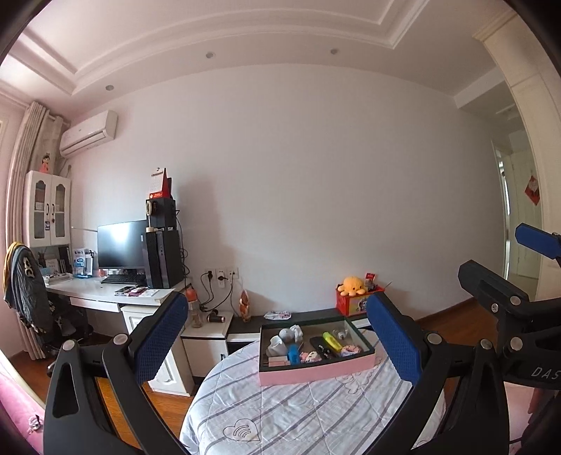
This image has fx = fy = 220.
Q: Which is nearer to the camera, would you say: the point at [220, 330] or the point at [328, 198]?
A: the point at [220, 330]
Q: Based on this photo, what's the distance between the point at [456, 189] and the pink tray at pixel [317, 373]?
A: roughly 2.37 m
Q: is the point at [456, 189] further away than 3 m from cam
(yes/no)
A: no
Q: The pink tray at pixel [317, 373] closer than the point at [146, 281]? (yes/no)
A: yes
Q: I want to know how far the point at [273, 395] is from the camera.
A: roughly 0.37 m
Q: If you measured straight from the point at [220, 330] to the point at [146, 281] with a ruler, what would you get?
A: roughly 0.62 m
